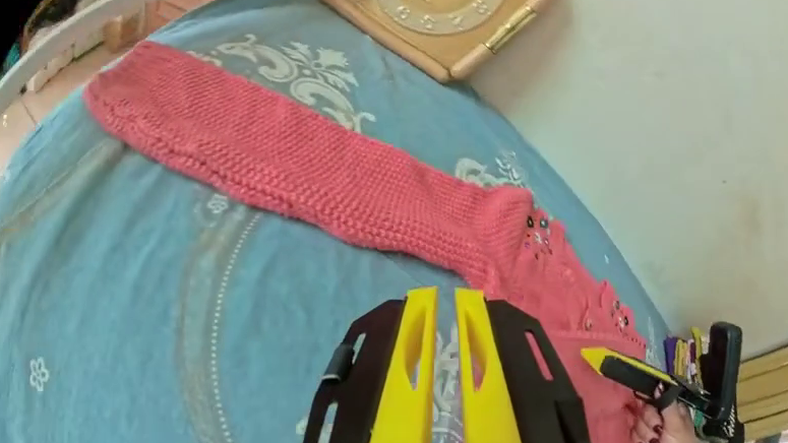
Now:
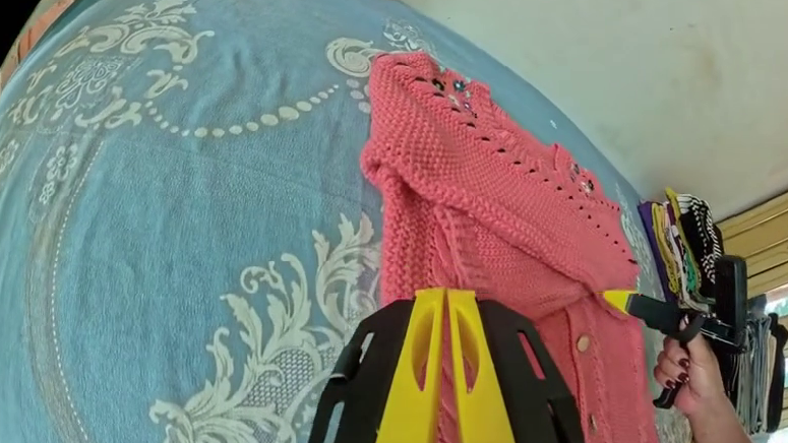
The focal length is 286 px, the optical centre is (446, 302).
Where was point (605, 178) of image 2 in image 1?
[640, 311]
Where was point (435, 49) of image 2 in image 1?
[531, 180]
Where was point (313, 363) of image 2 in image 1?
hidden
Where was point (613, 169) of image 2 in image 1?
[649, 302]
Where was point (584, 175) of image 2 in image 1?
[621, 311]
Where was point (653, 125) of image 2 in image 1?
[693, 269]
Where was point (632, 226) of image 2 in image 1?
[654, 358]
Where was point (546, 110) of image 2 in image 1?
[604, 245]
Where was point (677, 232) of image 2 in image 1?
[694, 369]
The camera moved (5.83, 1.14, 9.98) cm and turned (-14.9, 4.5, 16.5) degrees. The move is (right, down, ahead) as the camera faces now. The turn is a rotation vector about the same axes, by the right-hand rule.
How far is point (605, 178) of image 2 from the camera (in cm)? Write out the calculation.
Same point in image 1: (640, 311)
Lens distortion: too large to triangulate
Depth ≈ 72.5 cm
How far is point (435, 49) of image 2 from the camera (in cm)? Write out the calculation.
Same point in image 1: (531, 180)
Lens distortion: too large to triangulate
Depth ≈ 38.8 cm
